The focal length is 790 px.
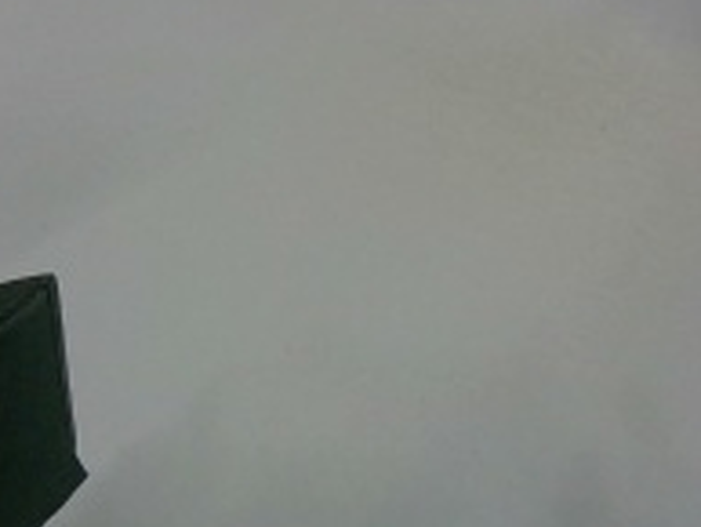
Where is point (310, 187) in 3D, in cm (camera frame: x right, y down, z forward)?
(-1.2, -2.4, 25.2)

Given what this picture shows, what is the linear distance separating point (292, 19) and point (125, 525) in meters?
0.232

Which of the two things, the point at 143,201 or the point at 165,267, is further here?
the point at 143,201

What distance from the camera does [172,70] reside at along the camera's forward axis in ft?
0.986

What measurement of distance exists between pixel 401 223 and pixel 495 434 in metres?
0.078

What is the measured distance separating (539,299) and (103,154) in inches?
5.79

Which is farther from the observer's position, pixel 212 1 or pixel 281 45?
pixel 212 1

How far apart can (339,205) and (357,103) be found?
0.195ft

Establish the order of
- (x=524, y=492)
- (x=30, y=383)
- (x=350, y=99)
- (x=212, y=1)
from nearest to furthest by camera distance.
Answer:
(x=30, y=383) < (x=524, y=492) < (x=350, y=99) < (x=212, y=1)

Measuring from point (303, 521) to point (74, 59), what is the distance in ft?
0.695

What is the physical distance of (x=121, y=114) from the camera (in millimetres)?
278

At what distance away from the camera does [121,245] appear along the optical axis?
22.9cm

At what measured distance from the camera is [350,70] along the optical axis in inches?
12.02

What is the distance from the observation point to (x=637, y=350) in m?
0.205

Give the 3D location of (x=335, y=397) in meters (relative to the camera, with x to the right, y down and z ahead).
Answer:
(-0.003, 0.033, 0.192)

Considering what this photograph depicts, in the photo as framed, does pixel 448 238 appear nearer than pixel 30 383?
No

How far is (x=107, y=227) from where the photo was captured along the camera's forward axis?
0.235 metres

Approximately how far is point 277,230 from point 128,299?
0.048 m

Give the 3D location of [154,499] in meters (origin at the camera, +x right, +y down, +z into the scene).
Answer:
(-0.042, 0.051, 0.170)

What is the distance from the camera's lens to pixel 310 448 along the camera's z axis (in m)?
0.180

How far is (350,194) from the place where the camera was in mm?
249

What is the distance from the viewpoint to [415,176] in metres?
0.258

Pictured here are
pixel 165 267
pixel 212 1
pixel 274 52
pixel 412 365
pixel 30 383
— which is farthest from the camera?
pixel 212 1
